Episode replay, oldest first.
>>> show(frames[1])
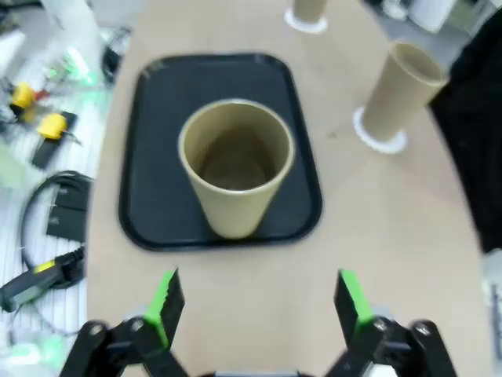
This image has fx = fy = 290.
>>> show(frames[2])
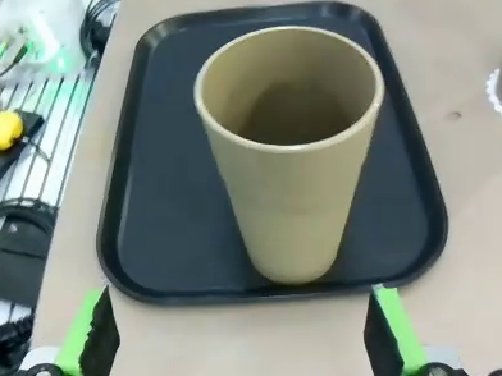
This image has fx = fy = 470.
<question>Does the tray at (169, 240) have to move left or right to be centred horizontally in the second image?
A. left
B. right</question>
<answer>B</answer>
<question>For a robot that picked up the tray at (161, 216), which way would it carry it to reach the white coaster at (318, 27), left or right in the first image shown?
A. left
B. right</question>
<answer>B</answer>
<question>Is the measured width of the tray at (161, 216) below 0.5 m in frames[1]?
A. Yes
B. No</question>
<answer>A</answer>
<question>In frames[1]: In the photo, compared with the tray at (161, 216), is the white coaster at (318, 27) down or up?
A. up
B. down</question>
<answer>A</answer>
